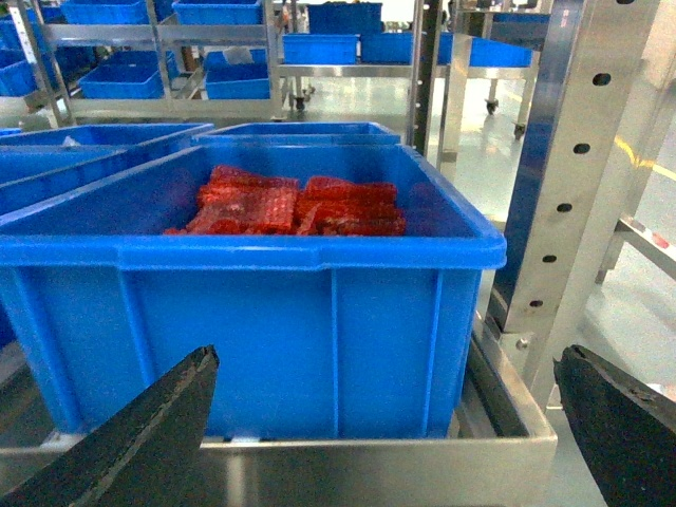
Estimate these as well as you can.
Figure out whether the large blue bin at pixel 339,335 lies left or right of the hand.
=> Going by the photo, left.
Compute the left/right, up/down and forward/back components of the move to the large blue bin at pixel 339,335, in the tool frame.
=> Move 15 mm to the left, 114 mm down and 145 mm forward.
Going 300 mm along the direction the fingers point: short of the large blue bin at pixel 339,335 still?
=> no
